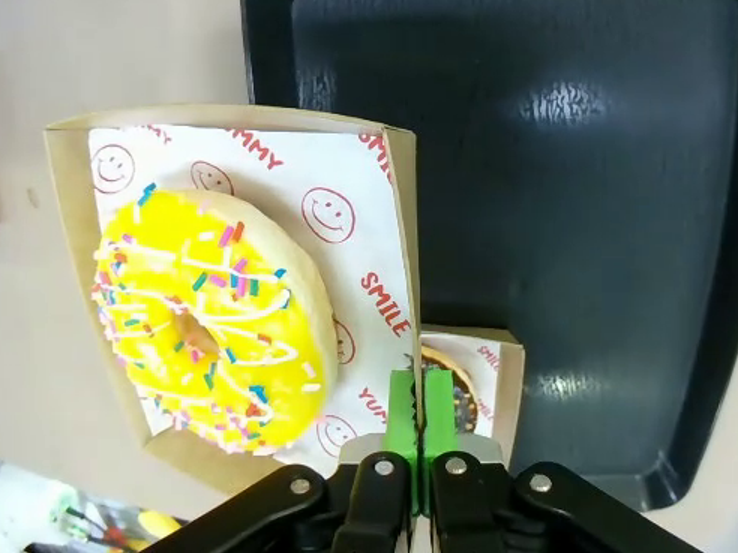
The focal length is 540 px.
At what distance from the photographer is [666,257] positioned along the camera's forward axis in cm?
28.9

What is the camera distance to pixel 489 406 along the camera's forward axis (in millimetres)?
324

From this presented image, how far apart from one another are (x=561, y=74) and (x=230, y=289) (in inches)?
8.29

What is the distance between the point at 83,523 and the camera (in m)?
0.798

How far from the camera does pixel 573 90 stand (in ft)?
0.855

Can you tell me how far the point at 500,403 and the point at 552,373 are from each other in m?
0.047

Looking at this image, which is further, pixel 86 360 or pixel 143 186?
pixel 86 360

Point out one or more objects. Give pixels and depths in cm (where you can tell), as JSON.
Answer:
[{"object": "cardboard box", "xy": [366, 207], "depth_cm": 14.1}, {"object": "yellow donut", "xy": [213, 324]}]

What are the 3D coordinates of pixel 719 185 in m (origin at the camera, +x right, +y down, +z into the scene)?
(0.199, -0.051, 0.263)

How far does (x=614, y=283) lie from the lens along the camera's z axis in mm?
303

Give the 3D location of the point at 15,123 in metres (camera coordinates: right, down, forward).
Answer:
(-0.275, -0.114, 0.348)

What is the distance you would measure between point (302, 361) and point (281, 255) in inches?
1.18

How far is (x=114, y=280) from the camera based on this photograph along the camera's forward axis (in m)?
0.159

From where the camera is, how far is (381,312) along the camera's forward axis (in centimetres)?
15.4

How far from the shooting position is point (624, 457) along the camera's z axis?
0.363 metres

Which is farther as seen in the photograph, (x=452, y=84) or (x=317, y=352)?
(x=452, y=84)

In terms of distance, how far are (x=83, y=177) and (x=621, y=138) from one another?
10.15 inches

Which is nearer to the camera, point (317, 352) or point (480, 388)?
point (317, 352)
